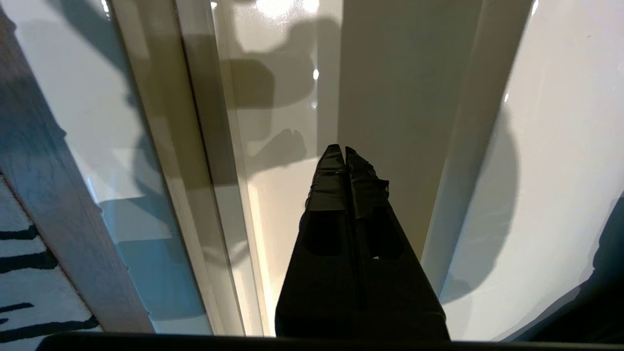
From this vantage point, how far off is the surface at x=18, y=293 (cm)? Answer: 59.1 cm.
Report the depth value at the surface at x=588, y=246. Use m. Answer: 0.130 m.
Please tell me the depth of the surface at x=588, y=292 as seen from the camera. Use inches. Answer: 5.7 in.
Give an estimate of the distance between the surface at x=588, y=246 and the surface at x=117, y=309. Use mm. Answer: 804 mm.
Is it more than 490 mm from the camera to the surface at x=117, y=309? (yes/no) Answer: Yes.
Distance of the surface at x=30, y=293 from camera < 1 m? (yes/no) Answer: Yes.
